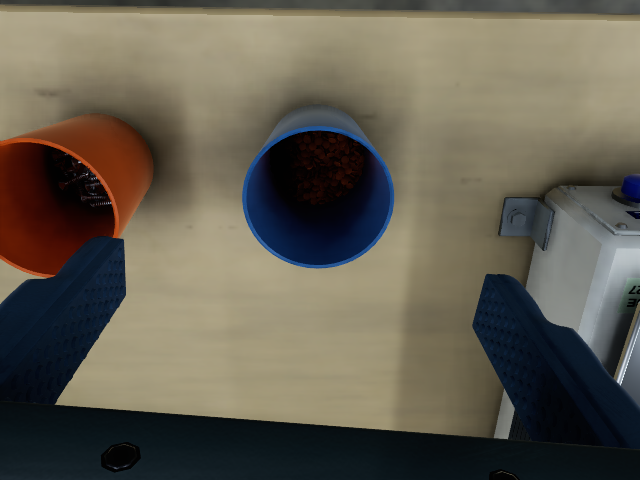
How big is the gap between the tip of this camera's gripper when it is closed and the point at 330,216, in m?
0.153

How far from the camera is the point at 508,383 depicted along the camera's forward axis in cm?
13.8

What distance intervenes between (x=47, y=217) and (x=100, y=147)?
70 mm

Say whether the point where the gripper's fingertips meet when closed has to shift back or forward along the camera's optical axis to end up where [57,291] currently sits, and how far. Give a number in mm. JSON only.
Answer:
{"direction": "back", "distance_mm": 41}

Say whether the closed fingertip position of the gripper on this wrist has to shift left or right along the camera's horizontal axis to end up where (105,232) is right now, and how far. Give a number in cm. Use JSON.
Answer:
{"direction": "left", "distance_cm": 12.2}

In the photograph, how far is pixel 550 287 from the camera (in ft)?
1.076

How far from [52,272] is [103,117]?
9.7 cm

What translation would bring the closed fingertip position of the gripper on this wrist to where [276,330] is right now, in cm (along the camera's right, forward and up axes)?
(-2.8, 22.4, -5.4)

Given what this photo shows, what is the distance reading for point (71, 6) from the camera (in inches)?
11.60

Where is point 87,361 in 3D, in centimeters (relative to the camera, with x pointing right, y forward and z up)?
(-17.8, 39.8, -9.3)

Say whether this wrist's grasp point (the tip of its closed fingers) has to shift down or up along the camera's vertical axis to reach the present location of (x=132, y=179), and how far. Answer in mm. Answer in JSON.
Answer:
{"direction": "up", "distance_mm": 47}

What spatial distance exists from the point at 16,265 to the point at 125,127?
10.0 cm

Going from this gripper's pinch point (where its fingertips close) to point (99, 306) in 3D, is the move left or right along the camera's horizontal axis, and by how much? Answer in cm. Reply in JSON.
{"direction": "left", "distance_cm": 5.5}

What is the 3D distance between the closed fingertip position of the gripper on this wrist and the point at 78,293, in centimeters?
6.6

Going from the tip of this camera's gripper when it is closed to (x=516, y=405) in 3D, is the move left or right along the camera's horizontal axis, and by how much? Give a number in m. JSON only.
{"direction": "right", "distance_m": 0.055}

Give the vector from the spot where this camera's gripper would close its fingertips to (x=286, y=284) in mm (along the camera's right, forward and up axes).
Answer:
(-19, 207, -18)

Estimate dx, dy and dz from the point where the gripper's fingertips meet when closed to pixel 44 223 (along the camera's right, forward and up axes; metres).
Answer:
(-0.154, 0.136, 0.023)

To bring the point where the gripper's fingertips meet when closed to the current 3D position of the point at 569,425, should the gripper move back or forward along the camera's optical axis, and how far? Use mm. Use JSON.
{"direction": "back", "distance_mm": 54}

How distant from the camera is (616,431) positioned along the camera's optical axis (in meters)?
0.100

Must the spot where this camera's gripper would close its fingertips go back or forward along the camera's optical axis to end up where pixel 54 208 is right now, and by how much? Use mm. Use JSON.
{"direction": "forward", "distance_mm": 149}
